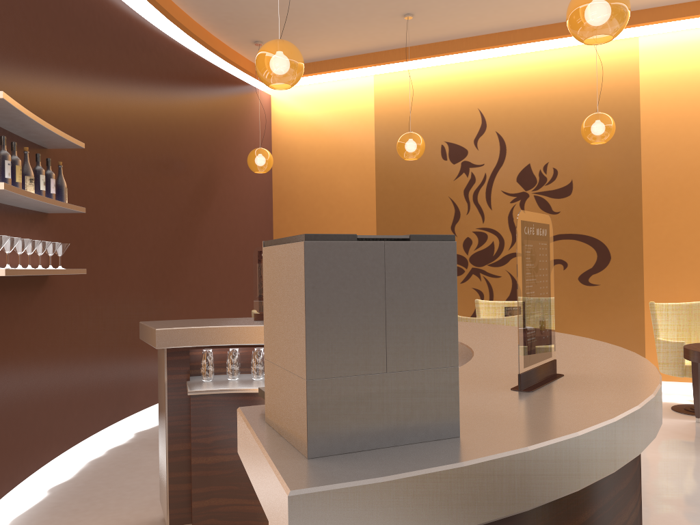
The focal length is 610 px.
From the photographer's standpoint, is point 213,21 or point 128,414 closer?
point 128,414

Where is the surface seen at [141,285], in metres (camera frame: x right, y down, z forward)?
(-1.94, 0.21, 5.63)

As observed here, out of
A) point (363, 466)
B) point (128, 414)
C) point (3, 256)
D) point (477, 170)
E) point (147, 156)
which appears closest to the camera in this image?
point (363, 466)

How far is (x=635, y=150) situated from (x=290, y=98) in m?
4.39

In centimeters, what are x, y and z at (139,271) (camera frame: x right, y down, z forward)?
(-195, 9, 560)

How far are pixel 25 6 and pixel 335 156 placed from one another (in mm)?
4562

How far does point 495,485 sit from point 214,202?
6492 mm

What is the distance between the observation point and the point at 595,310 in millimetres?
6824

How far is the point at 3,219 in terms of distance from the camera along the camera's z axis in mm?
3555

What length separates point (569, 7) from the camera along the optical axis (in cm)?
302

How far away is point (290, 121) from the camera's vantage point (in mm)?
8295

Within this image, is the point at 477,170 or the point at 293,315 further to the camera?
the point at 477,170

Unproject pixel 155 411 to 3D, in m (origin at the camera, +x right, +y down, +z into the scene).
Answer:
(-1.93, 1.47, 6.00)

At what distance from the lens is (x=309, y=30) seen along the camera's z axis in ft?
21.8

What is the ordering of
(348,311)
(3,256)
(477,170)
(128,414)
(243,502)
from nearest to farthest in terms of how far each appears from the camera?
(348,311)
(243,502)
(3,256)
(128,414)
(477,170)

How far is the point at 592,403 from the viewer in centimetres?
124

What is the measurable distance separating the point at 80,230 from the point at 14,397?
1.45 metres

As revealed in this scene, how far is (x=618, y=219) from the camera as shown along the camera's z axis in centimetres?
674

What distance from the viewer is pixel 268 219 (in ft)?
27.1

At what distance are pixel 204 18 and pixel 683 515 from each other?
5.94 meters

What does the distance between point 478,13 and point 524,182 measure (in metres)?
1.98

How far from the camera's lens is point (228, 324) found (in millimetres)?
3190

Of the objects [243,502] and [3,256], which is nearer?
[243,502]
